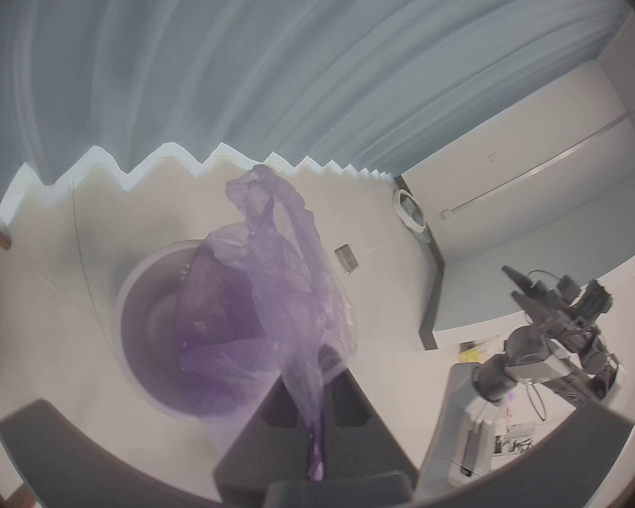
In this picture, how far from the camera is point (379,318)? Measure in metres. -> Roughly 0.835 m.
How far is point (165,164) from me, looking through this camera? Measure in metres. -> Estimated at 0.410 m.
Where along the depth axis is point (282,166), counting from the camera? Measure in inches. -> Roughly 27.7 in from the viewpoint.
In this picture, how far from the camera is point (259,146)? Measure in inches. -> It's 21.7 in away.
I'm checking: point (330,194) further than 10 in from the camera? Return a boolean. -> true
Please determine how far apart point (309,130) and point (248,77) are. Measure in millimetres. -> 328 mm or so.
